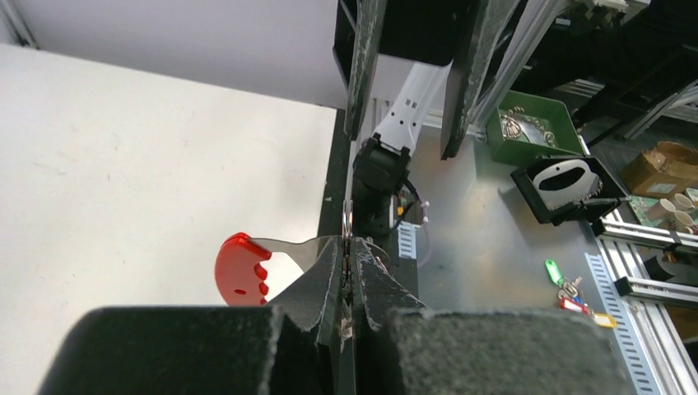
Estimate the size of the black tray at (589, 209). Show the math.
Real size ~ 14.9 cm
Edge pixels: (552, 156), (591, 222)
Size in the image = sqrt((591 - 552)**2 + (222 - 156)**2) = 77 px
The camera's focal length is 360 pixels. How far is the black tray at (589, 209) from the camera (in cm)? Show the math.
Distance = focal length * real size / size in the image = 360 * 14.9 / 77 = 69.7 cm
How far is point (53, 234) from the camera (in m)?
0.493
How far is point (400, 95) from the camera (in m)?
0.516
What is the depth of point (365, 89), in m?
0.129
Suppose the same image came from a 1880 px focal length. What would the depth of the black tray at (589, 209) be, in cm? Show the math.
Distance = focal length * real size / size in the image = 1880 * 14.9 / 77 = 363.8 cm
